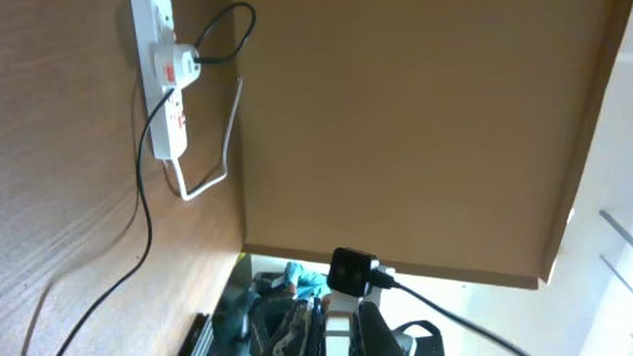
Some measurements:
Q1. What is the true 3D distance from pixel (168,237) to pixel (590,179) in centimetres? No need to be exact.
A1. around 270 cm

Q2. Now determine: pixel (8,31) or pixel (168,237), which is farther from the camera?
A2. pixel (168,237)

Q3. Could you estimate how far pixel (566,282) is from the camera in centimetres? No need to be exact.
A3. around 279 cm

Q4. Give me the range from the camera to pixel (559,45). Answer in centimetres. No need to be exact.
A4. around 78 cm

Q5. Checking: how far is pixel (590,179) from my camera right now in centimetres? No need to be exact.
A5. around 245 cm

